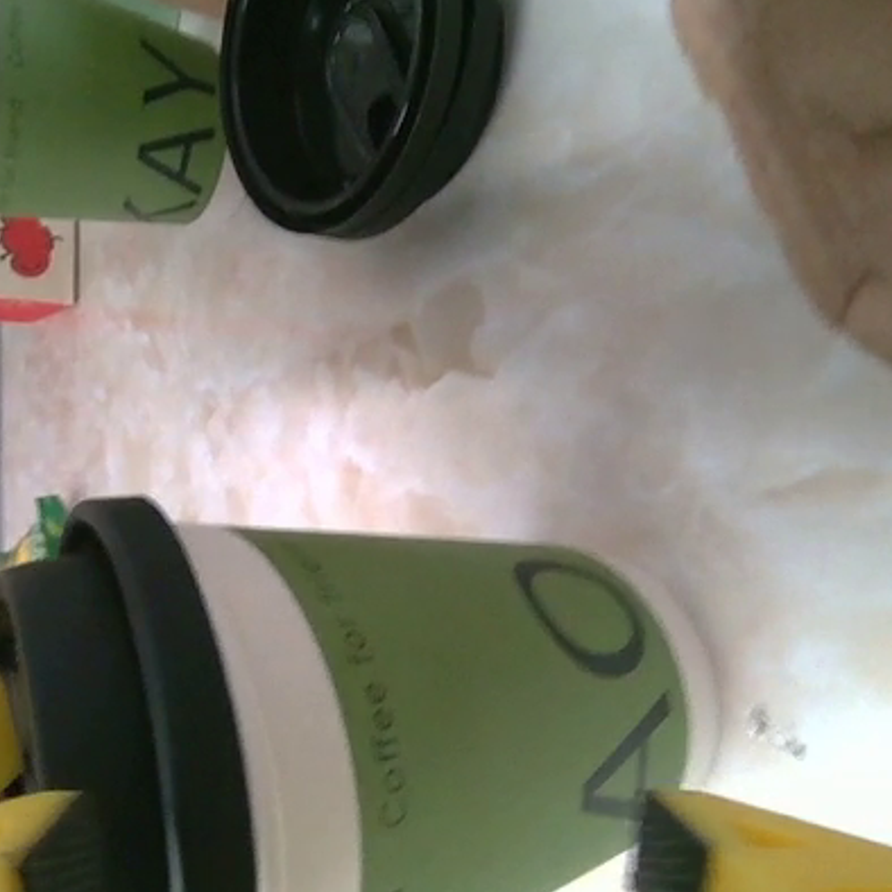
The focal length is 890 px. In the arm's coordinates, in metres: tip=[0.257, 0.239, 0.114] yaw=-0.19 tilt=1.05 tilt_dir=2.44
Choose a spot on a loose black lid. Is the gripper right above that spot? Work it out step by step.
Loose black lid: at (365, 82)
Where the gripper would land: (876, 700)
Offset right in the image ≈ -0.117 m
Offset up in the image ≈ 0.142 m
Image right, in the arm's axes = (cos(yaw), sin(yaw)) = (cos(-0.19), sin(-0.19)) = (0.982, -0.189)
Image up, in the arm's axes = (-sin(yaw), cos(yaw)) = (0.189, 0.982)
Move = offset right · image right + offset up · image up = -0.117 · (0.982, -0.189) + 0.142 · (0.189, 0.982) = (-0.088, 0.162) m
Target = tip + move = (0.257, 0.239) + (-0.088, 0.162) = (0.169, 0.401) m
Distance to move = √((-0.088)² + 0.162²) = 0.184 m
Lined up (within 0.02 m)? 0.184 ≥ 0.02, so no
